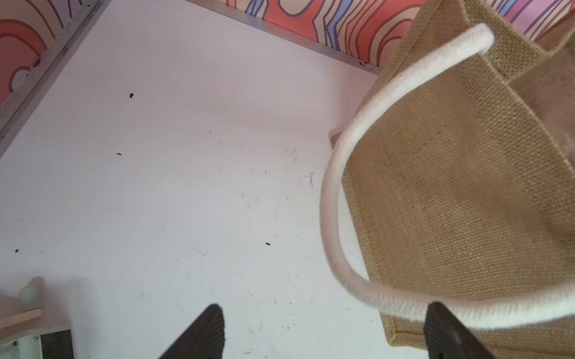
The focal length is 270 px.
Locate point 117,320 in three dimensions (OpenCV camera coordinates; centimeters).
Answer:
(-14.9, 11.7, 27.6)

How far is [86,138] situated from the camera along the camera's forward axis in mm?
323

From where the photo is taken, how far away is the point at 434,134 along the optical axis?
19.4 cm

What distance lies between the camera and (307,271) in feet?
1.035

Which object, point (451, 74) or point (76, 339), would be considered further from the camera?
point (76, 339)

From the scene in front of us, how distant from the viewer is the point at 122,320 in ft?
0.906

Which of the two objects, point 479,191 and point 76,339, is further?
point 76,339

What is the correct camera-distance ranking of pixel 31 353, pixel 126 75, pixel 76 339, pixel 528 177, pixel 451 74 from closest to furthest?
pixel 528 177, pixel 451 74, pixel 31 353, pixel 76 339, pixel 126 75

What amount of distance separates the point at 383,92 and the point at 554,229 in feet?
0.402

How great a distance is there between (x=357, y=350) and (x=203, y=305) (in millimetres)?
167

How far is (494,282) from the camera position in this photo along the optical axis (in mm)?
174

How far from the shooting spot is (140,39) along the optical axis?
37.5cm

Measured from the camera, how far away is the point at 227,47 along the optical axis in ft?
1.303

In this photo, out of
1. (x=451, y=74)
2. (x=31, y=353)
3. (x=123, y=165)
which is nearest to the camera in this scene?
(x=451, y=74)

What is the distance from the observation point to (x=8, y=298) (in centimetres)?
26.9

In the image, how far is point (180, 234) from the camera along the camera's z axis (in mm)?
307

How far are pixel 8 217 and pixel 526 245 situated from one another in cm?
42.1

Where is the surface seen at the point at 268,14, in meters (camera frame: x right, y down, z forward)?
(-0.028, -0.252, 0.441)

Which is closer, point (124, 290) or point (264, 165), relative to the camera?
point (124, 290)

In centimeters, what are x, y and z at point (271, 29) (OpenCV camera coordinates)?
(-2.2, -22.2, 42.7)

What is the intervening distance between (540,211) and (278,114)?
299 mm

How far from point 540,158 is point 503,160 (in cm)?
1.9

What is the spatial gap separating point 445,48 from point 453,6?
0.041 meters
